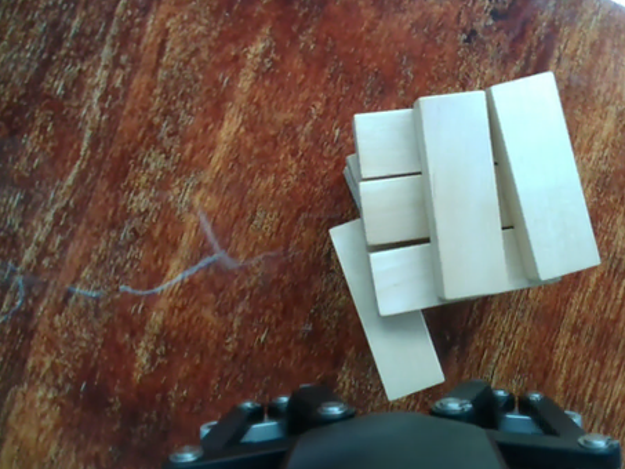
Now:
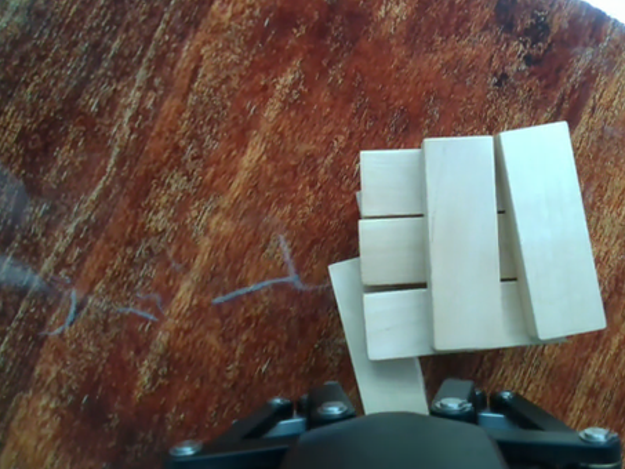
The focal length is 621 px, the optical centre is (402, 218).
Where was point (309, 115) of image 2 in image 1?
[284, 83]
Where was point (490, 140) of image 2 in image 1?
[482, 94]
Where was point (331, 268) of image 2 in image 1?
[332, 232]
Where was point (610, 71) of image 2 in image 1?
[572, 21]
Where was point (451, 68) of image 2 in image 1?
[421, 27]
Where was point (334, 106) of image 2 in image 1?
[308, 73]
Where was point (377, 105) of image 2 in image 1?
[351, 69]
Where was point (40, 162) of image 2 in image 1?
[8, 150]
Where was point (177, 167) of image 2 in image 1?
[153, 145]
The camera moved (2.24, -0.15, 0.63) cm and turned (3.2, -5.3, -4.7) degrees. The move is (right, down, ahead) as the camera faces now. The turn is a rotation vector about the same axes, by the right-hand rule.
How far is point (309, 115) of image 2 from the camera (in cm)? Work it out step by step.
Same point in image 1: (284, 83)
Lens distortion: small
Without the rotation = (284, 83) rotated by (-3.2, 5.3, 4.7) degrees = (353, 114)
Shift in x = 353 - 309 = 44 px
Pixels from centre = 353 - 402 = -49 px
Depth = (focal length × move right - pixels from centre × move ahead) / shift = (621 × 2.24 - (-49) × 0.63) / 44 = (1391.04 - (-30.87)) / 44 = 1421.91 / 44 = 32.3 cm
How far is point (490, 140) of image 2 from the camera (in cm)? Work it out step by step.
Same point in image 1: (482, 94)
Lens distortion: small
Without the rotation = (482, 94) rotated by (-3.2, 5.3, 4.7) degrees = (549, 137)
Shift in x = 549 - 490 = 59 px
Pixels from centre = 549 - 402 = 147 px
Depth = (focal length × move right - pixels from centre × move ahead) / shift = (621 × 2.24 - 147 × 0.63) / 59 = (1391.04 - 92.61) / 59 = 1298.43 / 59 = 22.0 cm
